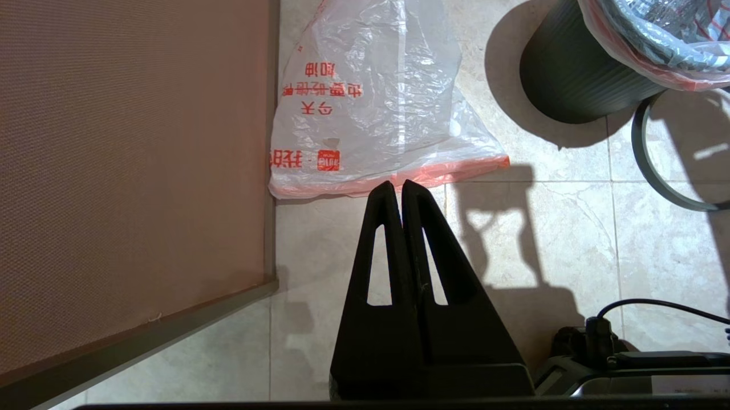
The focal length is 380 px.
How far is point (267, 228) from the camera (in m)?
0.609
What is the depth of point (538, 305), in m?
0.650
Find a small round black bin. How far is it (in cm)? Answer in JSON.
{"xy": [576, 74], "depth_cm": 53.7}
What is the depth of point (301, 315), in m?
0.641
